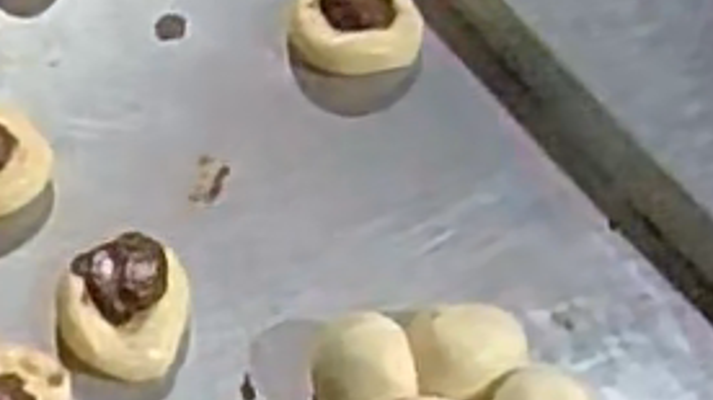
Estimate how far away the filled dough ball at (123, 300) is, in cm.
56.4
